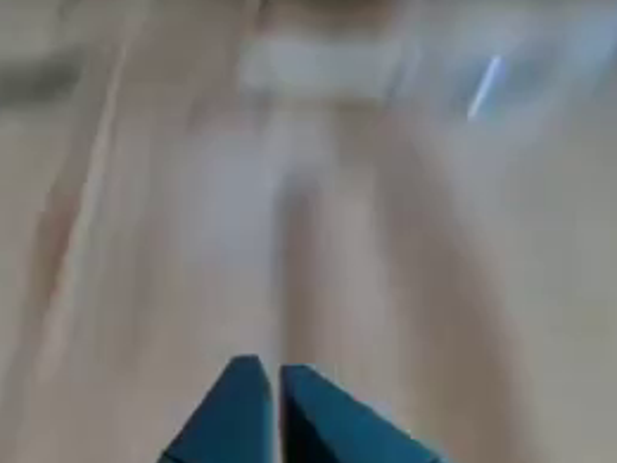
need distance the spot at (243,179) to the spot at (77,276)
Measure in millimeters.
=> Close to 91mm.
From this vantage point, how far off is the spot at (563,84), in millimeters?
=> I'd estimate 426mm.
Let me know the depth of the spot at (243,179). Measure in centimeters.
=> Close to 35.2cm.
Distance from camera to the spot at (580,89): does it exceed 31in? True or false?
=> False
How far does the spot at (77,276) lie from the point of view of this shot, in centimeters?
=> Close to 30.2cm.
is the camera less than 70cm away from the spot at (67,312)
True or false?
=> True
